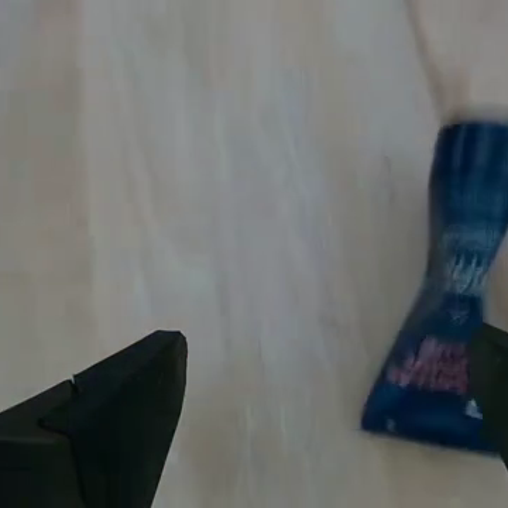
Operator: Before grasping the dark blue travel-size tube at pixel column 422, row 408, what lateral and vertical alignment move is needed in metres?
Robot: 0.03 metres right and 0.04 metres down, roughly.
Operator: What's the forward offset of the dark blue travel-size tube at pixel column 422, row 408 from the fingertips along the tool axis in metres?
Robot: I'd say 0.02 metres.
